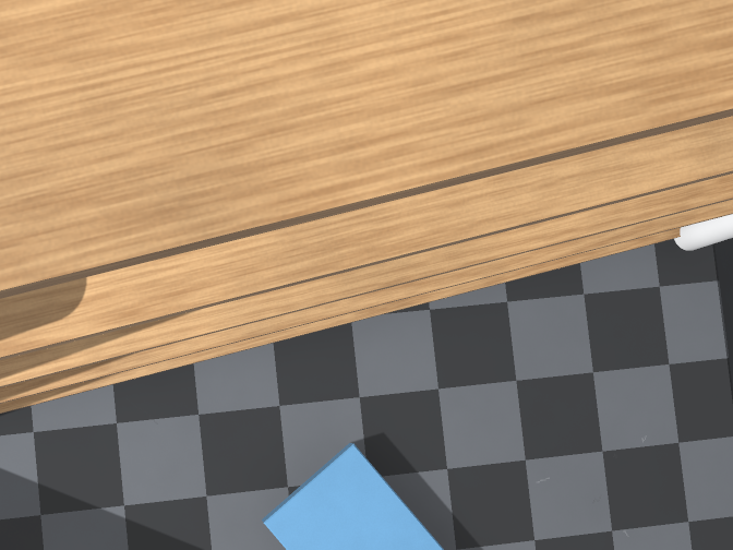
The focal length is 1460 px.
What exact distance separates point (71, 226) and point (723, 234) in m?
0.63

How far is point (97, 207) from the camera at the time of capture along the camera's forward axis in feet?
0.75

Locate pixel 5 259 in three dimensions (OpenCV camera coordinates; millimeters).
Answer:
(-56, -2, 227)

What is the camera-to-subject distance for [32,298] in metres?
0.38

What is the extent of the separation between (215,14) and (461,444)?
639mm

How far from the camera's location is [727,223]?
0.79 m

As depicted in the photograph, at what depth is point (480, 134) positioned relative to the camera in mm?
238

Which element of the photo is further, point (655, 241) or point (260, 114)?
point (655, 241)

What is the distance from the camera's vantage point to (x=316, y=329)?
836mm

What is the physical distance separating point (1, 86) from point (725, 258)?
0.95 meters

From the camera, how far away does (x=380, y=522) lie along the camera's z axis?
819 mm

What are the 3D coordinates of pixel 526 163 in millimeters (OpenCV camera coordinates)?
(27, -19, 243)

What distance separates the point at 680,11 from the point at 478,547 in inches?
25.09

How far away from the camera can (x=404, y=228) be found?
38.8 cm

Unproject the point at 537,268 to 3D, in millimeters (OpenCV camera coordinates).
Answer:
(100, -3, 854)

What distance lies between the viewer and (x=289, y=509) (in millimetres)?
814

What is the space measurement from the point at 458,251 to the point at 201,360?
1.038ft

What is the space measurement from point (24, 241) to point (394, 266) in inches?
12.53

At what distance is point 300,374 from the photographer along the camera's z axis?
33.27 inches

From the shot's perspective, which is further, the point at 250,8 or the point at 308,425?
the point at 308,425
